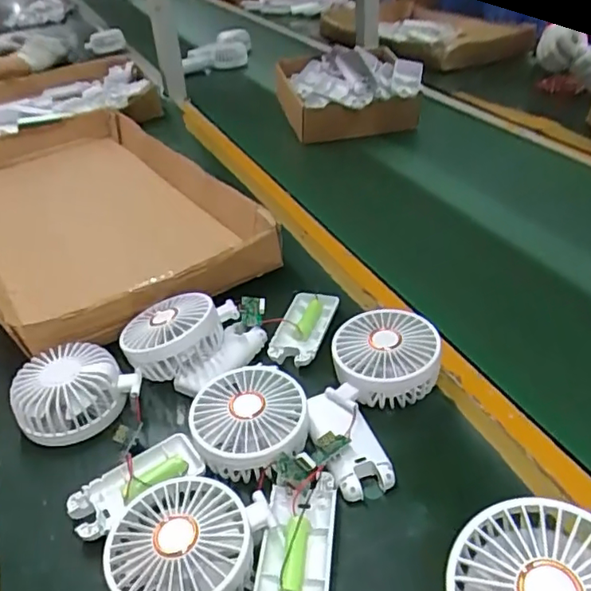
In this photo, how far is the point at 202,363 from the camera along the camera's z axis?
19.67 inches

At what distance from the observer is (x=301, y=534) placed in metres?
0.365

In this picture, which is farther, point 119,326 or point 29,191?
point 29,191

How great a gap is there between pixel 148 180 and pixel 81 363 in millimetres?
458

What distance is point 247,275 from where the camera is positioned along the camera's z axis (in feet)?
1.977

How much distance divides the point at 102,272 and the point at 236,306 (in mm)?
451

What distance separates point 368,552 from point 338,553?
20 mm

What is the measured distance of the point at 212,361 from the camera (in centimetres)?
50.6

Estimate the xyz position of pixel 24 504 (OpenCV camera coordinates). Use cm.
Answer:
(-20.6, 15.9, 42.9)

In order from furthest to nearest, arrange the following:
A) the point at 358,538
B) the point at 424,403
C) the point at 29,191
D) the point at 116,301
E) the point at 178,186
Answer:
1. the point at 29,191
2. the point at 178,186
3. the point at 116,301
4. the point at 424,403
5. the point at 358,538

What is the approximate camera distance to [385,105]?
3.059 ft

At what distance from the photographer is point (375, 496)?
1.319ft

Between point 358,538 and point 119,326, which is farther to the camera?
point 119,326

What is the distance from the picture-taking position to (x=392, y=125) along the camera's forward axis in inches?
37.91

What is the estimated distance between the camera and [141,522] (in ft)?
1.155

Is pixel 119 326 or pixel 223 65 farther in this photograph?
pixel 223 65

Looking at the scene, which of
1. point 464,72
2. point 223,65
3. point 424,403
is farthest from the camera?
point 223,65

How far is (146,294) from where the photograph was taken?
1.740ft

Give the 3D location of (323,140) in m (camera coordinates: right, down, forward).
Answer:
(0.048, -0.265, 0.966)

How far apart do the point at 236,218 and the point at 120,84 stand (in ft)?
1.970

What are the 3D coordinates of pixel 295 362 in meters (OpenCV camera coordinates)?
(0.000, 0.059, 0.504)

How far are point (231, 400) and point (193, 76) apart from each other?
1.077 meters

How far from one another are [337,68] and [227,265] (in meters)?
0.542
